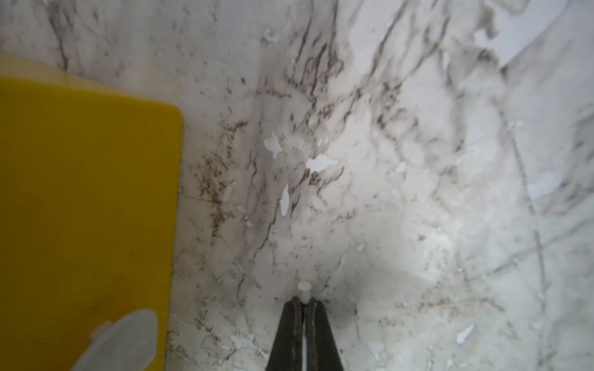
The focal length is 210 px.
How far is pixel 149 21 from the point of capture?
0.08 meters

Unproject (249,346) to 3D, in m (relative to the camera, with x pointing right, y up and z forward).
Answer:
(-0.024, -0.077, 0.109)

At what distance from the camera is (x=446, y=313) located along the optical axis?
0.265 feet

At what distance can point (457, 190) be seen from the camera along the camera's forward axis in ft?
0.23

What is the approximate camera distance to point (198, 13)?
0.08 m

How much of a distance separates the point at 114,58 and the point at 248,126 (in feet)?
0.20

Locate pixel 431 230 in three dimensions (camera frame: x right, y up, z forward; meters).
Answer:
(0.048, -0.015, 0.075)

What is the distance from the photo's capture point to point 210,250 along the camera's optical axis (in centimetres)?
10.0

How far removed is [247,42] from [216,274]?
9.3 centimetres

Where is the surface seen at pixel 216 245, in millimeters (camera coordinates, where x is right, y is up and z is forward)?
(-36, -26, 98)

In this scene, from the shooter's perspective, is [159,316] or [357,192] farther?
[159,316]

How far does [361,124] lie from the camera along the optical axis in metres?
0.07

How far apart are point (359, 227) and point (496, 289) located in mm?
52

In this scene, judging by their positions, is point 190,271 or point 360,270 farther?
point 190,271

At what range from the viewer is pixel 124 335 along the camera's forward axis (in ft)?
0.27

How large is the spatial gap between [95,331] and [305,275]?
0.254 ft

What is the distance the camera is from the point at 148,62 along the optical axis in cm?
8.6

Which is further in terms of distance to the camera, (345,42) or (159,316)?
(159,316)

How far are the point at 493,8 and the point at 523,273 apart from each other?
7.8 cm

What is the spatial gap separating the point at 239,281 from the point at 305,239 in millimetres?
40

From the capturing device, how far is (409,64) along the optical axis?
0.216ft
